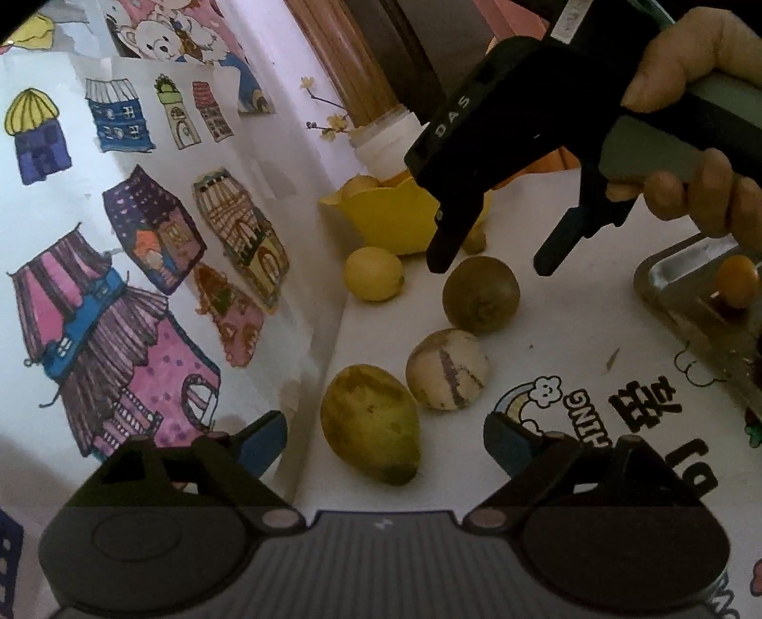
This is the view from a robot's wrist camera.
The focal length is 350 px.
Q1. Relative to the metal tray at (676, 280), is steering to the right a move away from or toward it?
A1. toward

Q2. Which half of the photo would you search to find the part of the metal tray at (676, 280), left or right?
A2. right

